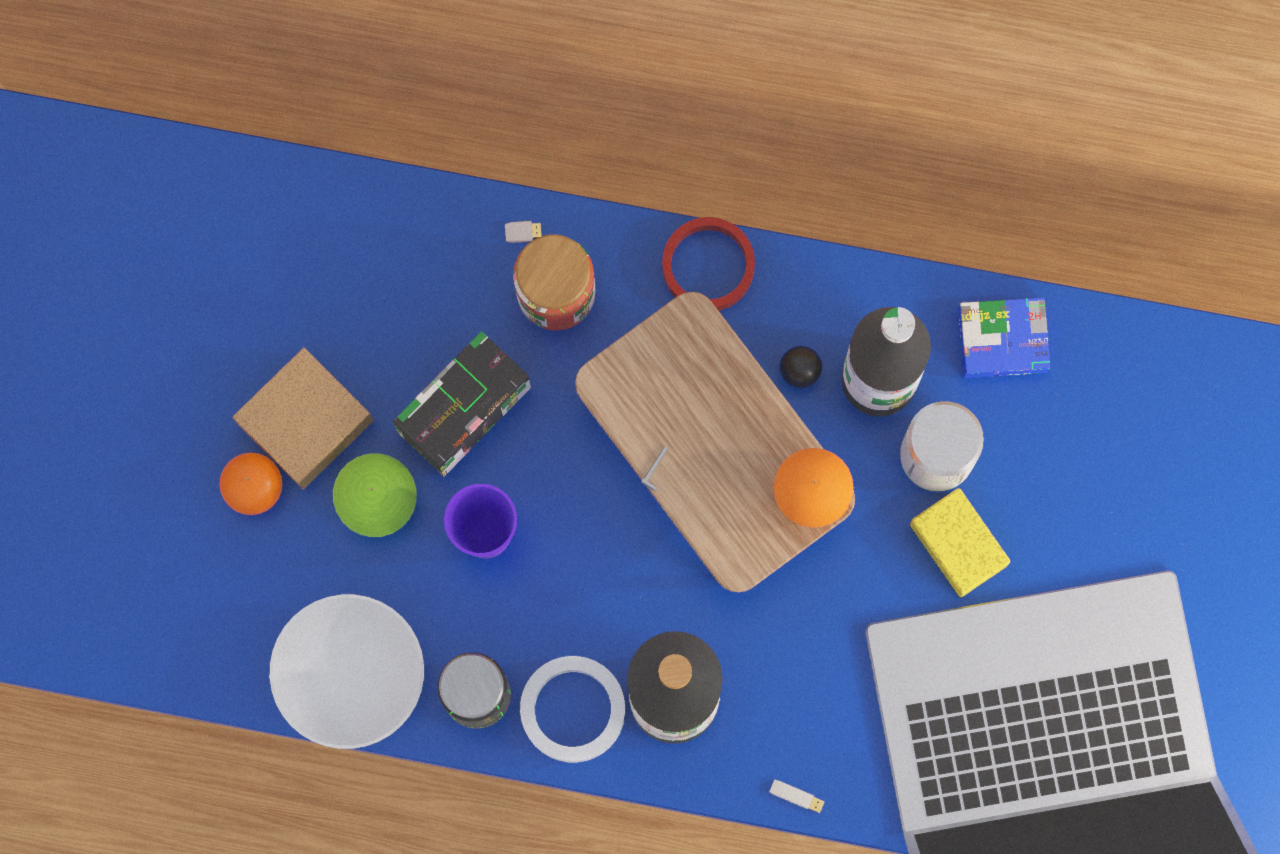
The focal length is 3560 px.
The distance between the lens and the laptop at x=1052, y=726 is 11 feet.
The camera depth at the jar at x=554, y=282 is 11 feet.
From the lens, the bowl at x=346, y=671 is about 12 feet away.
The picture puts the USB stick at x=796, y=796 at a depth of 11 feet.
